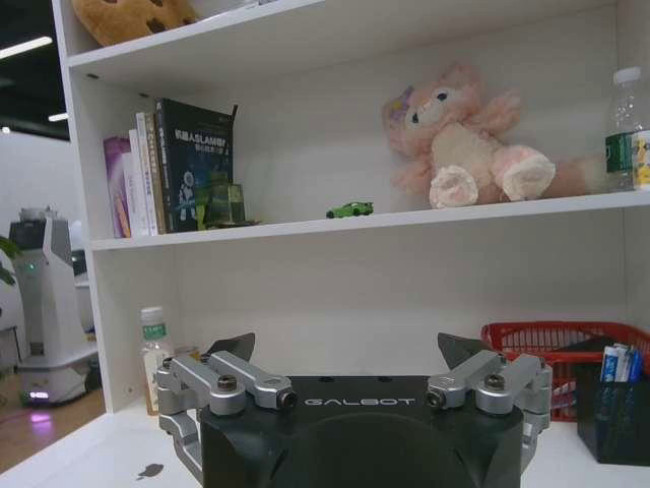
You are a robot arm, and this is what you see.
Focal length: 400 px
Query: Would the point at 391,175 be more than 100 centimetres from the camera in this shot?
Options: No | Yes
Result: No
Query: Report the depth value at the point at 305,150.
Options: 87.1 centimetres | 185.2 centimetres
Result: 87.1 centimetres
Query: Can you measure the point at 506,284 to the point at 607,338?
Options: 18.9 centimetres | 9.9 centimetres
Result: 18.9 centimetres
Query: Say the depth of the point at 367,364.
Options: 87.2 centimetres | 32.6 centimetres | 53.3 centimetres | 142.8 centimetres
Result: 87.2 centimetres
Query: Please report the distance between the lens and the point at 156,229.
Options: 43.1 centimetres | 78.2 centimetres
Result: 78.2 centimetres
